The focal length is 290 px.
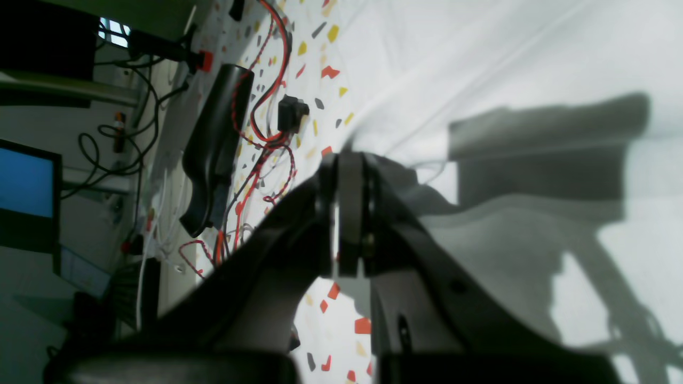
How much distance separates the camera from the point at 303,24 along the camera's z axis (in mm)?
222

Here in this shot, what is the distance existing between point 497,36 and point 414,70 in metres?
0.04

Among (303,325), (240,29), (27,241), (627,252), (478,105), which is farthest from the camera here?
(27,241)

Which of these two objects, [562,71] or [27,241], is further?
[27,241]

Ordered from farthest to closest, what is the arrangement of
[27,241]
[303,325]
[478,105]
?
[27,241], [303,325], [478,105]

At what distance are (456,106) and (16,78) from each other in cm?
112.7

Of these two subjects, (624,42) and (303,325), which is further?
(303,325)

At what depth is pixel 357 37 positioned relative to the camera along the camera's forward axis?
0.17 meters

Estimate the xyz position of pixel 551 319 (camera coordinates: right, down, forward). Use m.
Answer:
(0.061, 0.037, 0.086)

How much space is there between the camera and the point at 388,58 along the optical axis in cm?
15.0

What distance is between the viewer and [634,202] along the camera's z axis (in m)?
0.07

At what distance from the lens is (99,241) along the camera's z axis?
1.17m

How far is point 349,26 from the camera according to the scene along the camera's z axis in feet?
0.58

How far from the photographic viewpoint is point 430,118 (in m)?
0.13

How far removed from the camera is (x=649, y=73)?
2.92 inches

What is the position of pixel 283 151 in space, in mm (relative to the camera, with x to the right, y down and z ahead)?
(-49, -34, 225)

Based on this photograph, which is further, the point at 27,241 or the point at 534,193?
the point at 27,241

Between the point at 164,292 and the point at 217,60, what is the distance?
0.36m

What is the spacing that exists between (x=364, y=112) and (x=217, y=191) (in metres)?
0.20

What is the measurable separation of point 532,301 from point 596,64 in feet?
0.24

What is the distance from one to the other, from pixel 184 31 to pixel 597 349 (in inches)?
24.73

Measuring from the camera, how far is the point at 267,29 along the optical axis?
0.894 feet

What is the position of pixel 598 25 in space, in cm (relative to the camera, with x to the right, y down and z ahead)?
(7.4, -5.0, 8.3)
